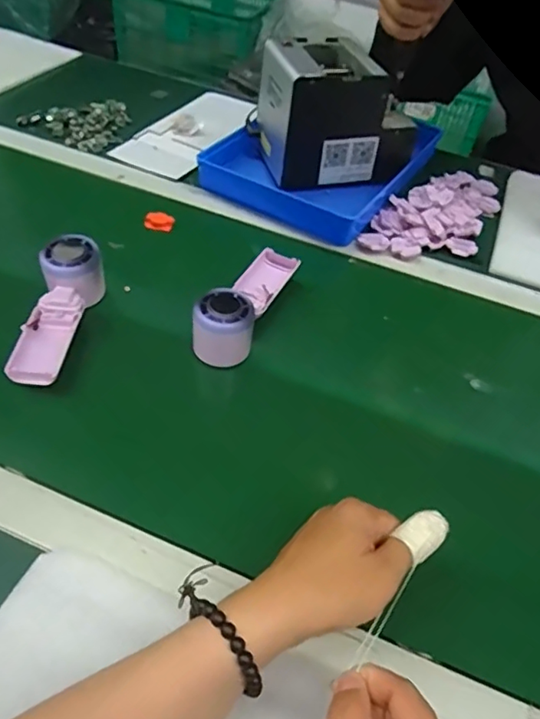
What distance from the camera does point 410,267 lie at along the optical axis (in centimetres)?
67.0

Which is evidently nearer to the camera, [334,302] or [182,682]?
[182,682]

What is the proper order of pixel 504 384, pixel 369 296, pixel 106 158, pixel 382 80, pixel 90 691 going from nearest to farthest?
pixel 90 691
pixel 504 384
pixel 369 296
pixel 382 80
pixel 106 158

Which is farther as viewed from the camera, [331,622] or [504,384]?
[504,384]

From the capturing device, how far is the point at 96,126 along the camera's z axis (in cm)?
83.0

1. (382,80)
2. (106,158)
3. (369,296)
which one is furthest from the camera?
(106,158)

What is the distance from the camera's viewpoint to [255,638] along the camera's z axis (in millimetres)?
308

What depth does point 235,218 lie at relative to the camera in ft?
2.293

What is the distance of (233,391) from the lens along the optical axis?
0.575 m

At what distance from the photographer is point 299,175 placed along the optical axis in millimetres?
741

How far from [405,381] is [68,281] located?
343mm

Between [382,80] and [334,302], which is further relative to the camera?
[382,80]

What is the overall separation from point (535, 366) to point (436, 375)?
3.98 inches

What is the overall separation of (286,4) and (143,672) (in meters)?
2.659

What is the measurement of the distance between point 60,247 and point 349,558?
0.404 metres

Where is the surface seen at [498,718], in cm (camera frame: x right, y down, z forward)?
(14.2, 22.3, 35.6)

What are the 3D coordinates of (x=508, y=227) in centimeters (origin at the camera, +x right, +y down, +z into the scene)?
(30.9, -17.2, 74.5)

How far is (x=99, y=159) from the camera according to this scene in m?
0.767

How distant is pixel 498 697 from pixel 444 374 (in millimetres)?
285

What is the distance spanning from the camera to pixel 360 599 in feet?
1.073

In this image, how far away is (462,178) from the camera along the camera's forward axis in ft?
2.693

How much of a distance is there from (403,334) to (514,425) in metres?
0.138

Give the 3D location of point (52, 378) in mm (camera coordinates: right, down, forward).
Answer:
(-186, 16, 491)
